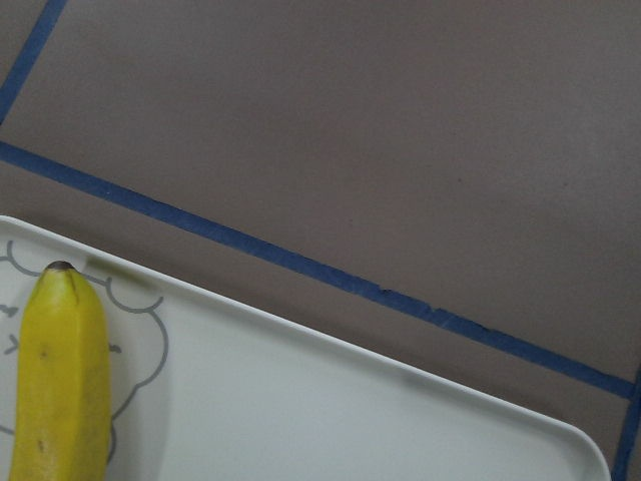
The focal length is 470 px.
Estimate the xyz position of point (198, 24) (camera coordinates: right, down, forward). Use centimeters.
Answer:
(-7.3, -13.0, 27.7)

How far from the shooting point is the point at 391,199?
273 mm

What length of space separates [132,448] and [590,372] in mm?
256

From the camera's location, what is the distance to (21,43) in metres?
0.264

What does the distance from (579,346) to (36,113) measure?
33.6 cm

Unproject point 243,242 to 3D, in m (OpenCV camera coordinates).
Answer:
(-0.043, -0.001, 0.260)

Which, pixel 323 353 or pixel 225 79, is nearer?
pixel 323 353

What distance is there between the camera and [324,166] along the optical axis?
0.891 ft

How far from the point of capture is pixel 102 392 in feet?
0.727

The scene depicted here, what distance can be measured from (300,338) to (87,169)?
149 millimetres

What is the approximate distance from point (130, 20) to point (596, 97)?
0.957 ft

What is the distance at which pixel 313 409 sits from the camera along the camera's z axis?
248 mm

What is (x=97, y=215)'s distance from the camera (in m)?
0.254

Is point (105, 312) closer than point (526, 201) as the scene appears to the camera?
Yes

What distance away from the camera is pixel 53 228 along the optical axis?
0.821 feet

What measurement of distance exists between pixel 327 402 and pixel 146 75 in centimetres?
21.0

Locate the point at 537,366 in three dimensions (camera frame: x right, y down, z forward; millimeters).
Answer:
(124, 70, 266)

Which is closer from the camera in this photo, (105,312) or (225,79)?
(105,312)

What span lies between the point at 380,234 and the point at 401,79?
0.098 metres

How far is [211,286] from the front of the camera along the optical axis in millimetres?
254

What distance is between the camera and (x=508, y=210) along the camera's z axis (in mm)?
279
